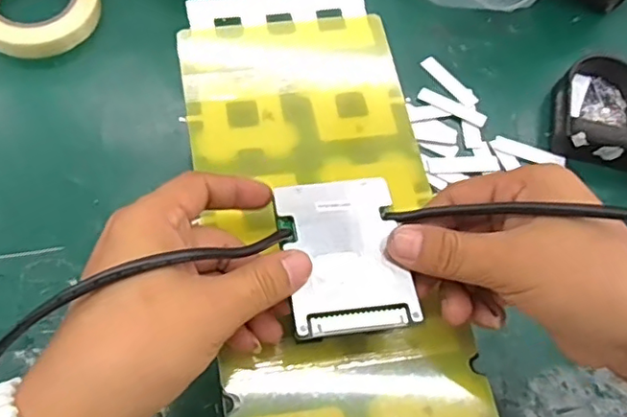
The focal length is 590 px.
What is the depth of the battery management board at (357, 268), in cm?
29.1
